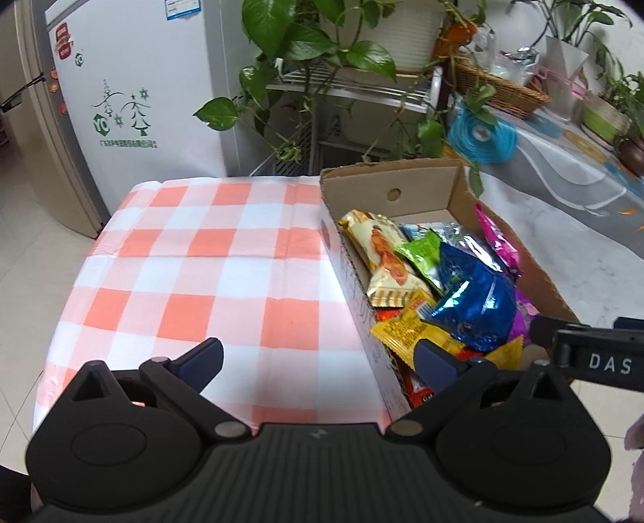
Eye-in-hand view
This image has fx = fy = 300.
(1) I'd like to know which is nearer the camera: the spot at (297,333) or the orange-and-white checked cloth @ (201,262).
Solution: When the spot at (297,333) and the orange-and-white checked cloth @ (201,262) are compared by distance to the camera, the closer is the spot at (297,333).
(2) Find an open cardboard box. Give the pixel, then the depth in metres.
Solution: (403,189), 0.351 meters
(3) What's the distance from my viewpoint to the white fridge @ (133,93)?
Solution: The range from the camera to the white fridge @ (133,93) is 0.380 meters.
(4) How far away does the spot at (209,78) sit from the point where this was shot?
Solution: The range from the camera to the spot at (209,78) is 0.335 meters.
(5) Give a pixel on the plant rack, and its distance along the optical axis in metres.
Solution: (354,81), 0.356 meters
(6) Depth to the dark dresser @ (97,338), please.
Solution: I'd need a view that shows the dark dresser, and this one doesn't.
